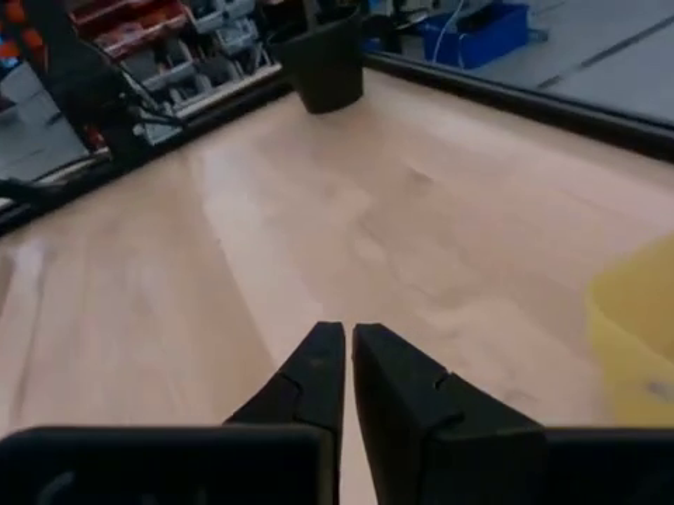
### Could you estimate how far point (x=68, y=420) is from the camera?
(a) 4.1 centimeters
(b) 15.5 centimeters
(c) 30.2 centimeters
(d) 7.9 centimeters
c

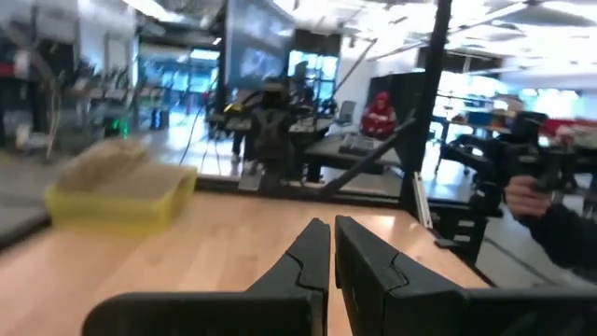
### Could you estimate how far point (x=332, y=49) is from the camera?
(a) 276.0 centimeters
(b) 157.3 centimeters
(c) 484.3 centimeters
c

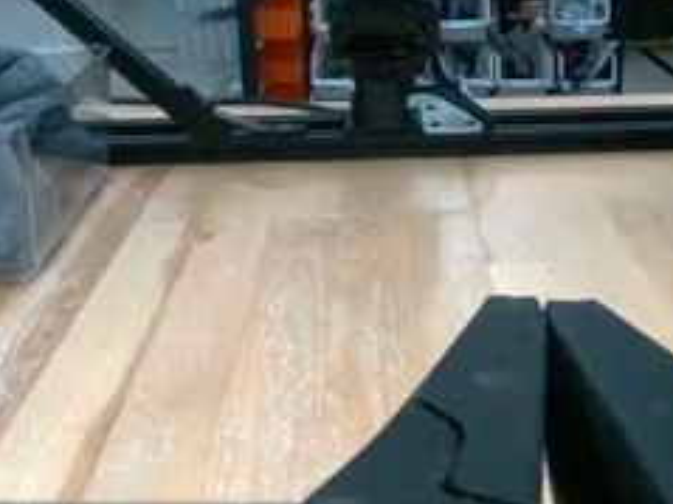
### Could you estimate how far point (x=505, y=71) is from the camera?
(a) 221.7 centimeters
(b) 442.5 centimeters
a

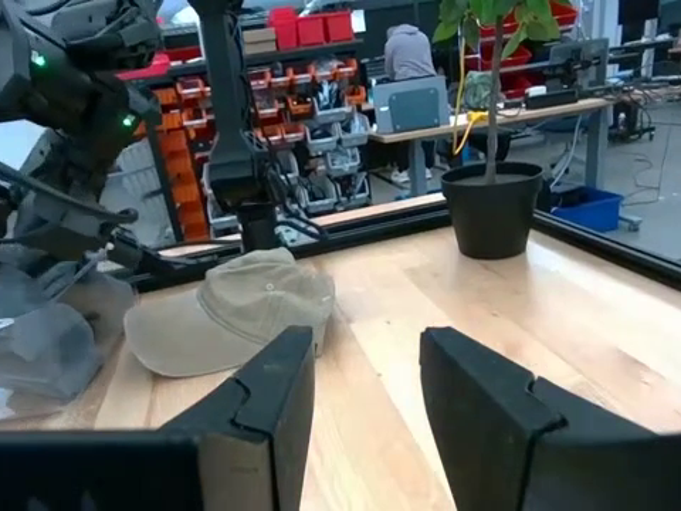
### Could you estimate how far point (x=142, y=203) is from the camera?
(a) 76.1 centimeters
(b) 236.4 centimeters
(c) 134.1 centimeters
b

